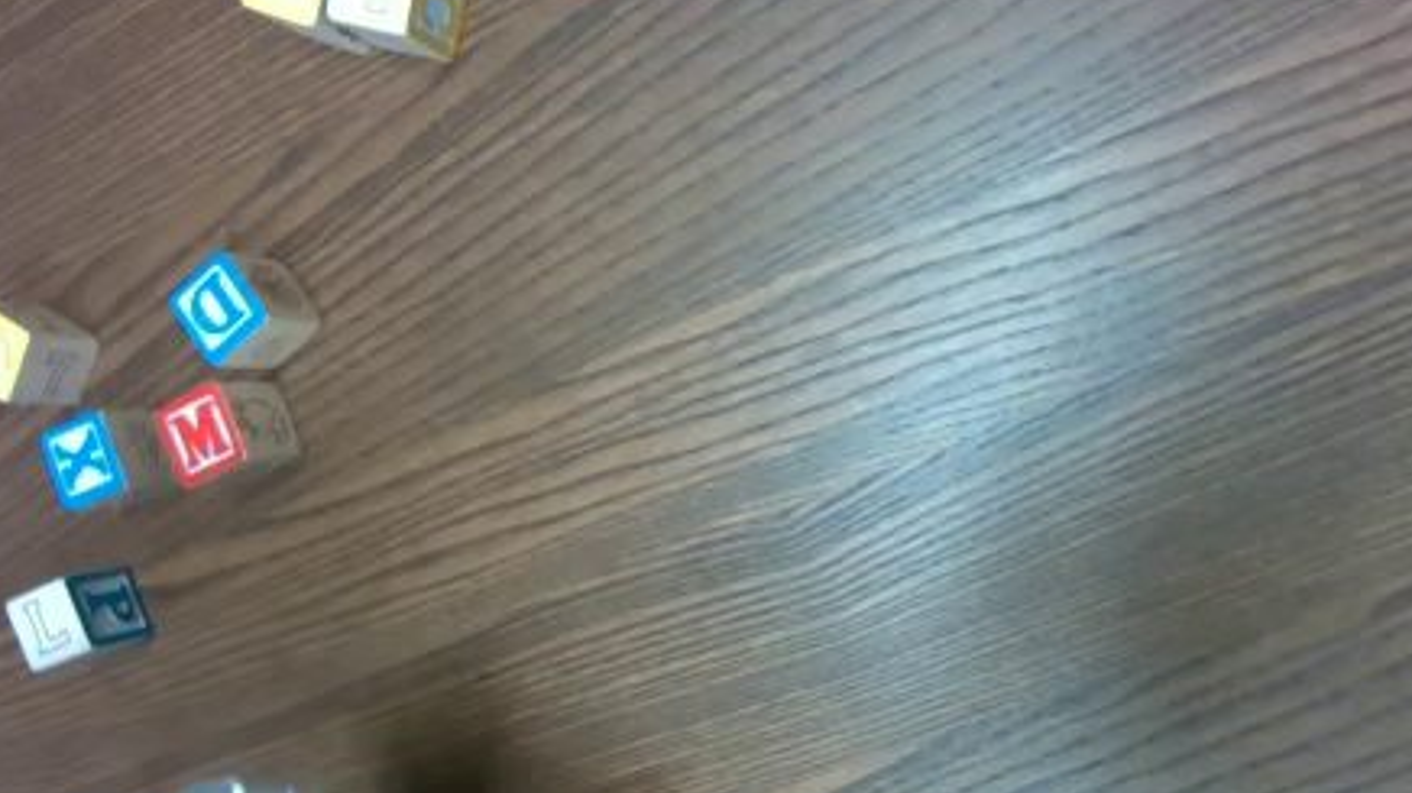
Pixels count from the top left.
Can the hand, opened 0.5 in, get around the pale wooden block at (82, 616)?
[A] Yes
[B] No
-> [B] No
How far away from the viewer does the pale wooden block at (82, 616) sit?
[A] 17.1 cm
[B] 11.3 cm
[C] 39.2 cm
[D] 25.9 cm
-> [C] 39.2 cm
